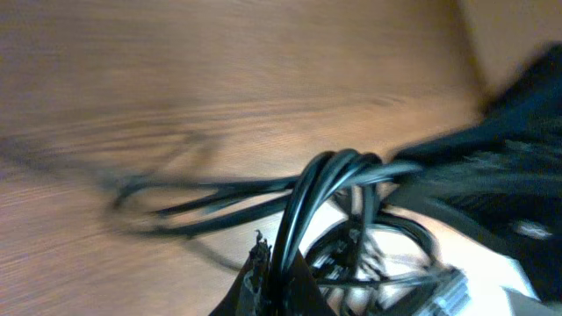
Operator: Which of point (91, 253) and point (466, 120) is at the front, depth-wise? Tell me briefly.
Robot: Between point (91, 253) and point (466, 120), the one more in the foreground is point (91, 253).
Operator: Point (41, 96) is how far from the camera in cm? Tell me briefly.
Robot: Relative to the camera, point (41, 96) sits at a depth of 24.8 centimeters.
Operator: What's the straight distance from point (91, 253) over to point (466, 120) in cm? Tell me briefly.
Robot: The actual distance between point (91, 253) and point (466, 120) is close to 71.7 centimeters.
